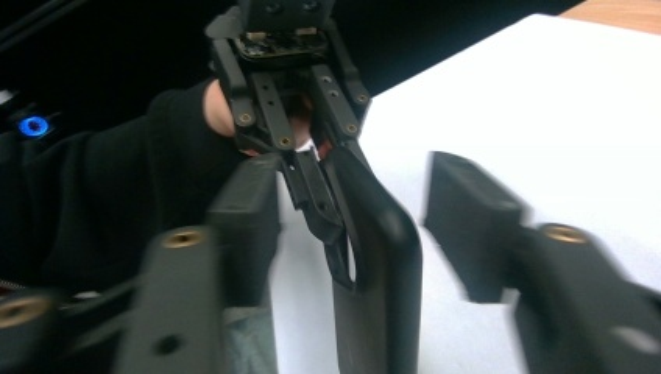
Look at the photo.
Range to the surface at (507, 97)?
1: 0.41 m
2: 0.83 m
1
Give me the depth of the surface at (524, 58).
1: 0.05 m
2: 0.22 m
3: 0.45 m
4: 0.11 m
3
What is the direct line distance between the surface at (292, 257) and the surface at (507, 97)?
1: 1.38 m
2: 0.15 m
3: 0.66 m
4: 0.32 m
4
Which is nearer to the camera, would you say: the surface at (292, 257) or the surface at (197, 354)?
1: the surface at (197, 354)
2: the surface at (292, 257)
1
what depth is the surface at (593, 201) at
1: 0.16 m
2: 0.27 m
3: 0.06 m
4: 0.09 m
2
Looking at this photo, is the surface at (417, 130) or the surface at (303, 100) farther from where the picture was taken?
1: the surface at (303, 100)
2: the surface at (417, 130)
2
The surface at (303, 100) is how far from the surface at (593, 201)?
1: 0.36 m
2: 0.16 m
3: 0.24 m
3
